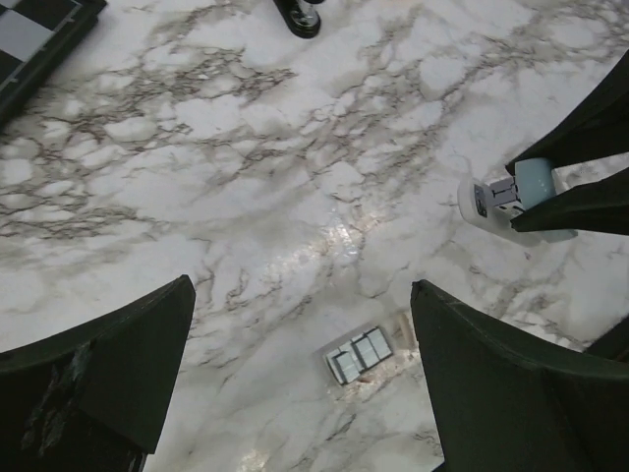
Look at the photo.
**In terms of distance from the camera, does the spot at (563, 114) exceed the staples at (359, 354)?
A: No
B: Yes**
B

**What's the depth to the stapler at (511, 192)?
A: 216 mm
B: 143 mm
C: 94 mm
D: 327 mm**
A

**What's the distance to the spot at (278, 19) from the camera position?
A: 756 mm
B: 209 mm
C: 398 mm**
C

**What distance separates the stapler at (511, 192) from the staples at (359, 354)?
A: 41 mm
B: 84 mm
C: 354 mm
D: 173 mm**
D

